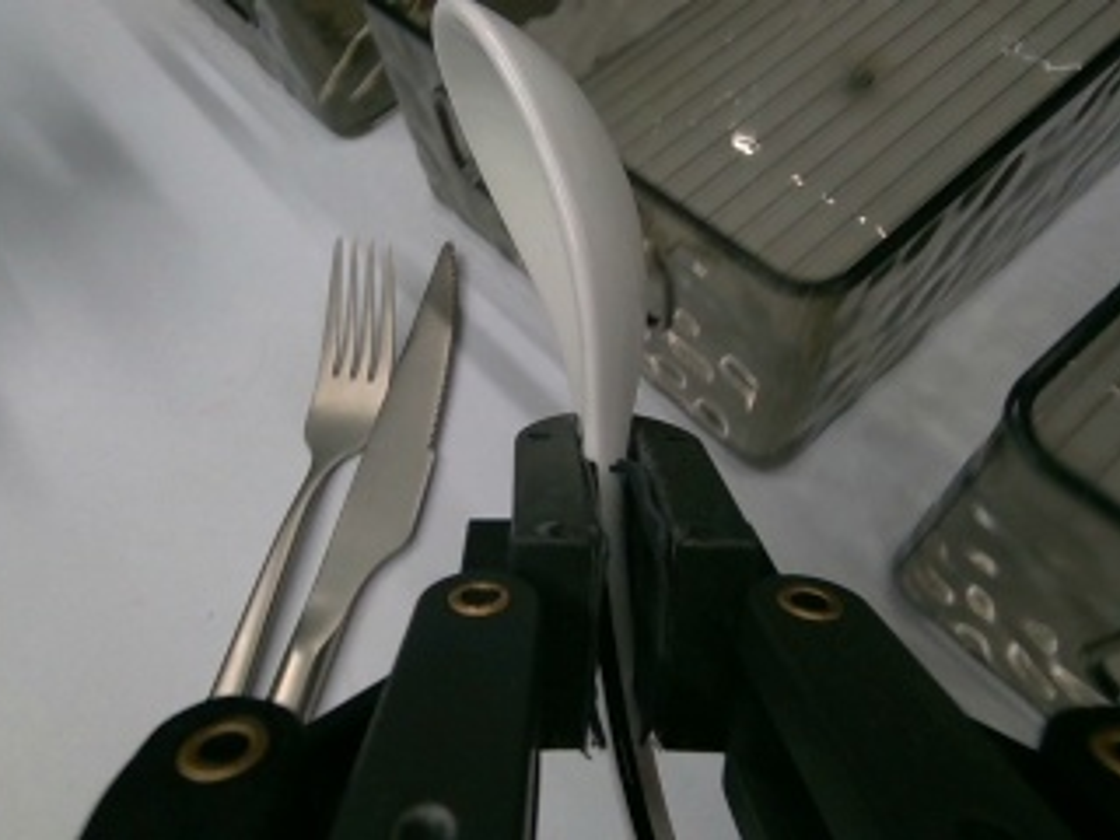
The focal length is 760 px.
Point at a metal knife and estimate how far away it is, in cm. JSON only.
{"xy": [386, 488], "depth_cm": 20.7}
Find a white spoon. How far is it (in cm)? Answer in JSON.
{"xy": [544, 148], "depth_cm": 9.6}
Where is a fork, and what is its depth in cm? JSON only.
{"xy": [351, 379], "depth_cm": 22.6}
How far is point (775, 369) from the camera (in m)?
0.153
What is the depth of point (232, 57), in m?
0.315
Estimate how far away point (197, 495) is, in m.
0.219
